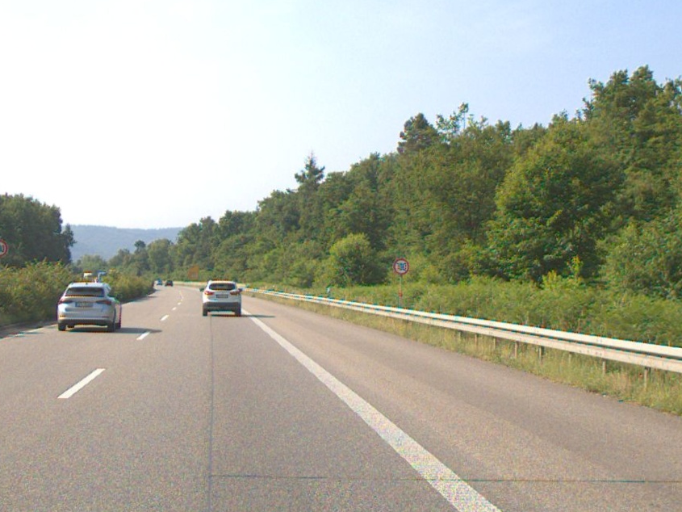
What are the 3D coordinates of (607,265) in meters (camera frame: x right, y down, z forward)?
(13.16, 0.45, 65.77)

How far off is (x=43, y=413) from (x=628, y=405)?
7652mm

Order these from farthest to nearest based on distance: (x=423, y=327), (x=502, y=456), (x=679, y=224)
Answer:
(x=679, y=224), (x=423, y=327), (x=502, y=456)

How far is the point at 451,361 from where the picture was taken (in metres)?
26.6

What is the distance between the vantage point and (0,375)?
20879 millimetres

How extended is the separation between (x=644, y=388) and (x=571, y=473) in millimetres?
7585

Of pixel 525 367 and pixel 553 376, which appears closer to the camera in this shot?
pixel 553 376

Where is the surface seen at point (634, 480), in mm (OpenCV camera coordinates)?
(2372, 1736, 10722)

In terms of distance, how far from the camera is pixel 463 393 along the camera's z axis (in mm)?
18901

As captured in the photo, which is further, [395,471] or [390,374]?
[390,374]

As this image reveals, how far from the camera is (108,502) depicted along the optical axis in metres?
9.07

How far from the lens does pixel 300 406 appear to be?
1643 cm

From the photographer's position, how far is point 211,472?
34.6ft

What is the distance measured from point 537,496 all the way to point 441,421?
5.12 m

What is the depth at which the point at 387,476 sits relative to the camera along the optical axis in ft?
34.6

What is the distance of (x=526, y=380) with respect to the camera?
71.4ft

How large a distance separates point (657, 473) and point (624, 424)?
396 centimetres

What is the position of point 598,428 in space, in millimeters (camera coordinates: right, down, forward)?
(2822, 1809, 14521)

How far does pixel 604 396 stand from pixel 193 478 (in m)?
9.99

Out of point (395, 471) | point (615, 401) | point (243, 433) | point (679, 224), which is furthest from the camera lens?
point (679, 224)

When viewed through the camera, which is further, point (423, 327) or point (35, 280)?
point (35, 280)

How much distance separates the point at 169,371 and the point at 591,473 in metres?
12.8

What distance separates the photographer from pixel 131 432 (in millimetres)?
13393
